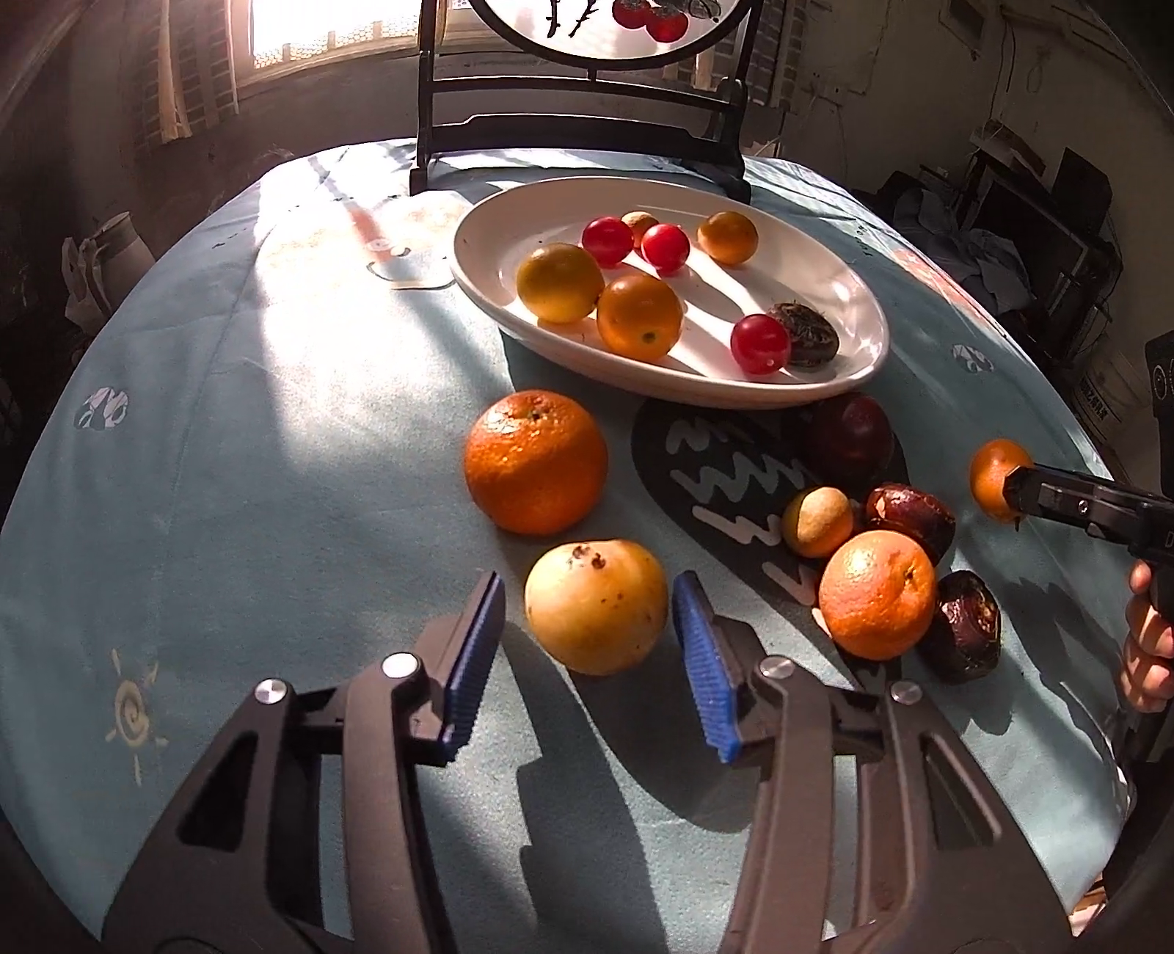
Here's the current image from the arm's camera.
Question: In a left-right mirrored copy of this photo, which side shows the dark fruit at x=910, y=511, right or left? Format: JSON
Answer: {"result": "left"}

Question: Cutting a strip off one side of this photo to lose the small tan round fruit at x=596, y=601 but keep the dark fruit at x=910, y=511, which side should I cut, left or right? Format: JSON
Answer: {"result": "left"}

